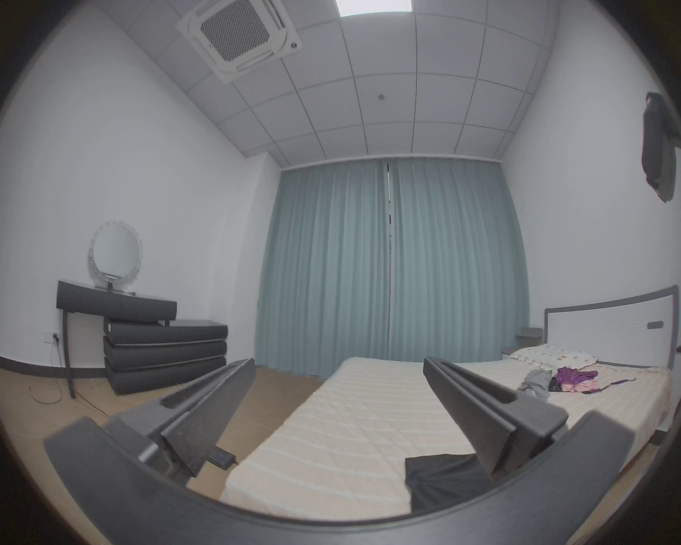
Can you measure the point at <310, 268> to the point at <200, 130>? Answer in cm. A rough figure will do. about 221 cm
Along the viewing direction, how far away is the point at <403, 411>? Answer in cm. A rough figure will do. about 65 cm
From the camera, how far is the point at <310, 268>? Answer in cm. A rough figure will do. about 221 cm
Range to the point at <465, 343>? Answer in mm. about 1635 mm
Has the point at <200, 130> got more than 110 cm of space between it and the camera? yes
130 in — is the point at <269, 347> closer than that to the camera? yes
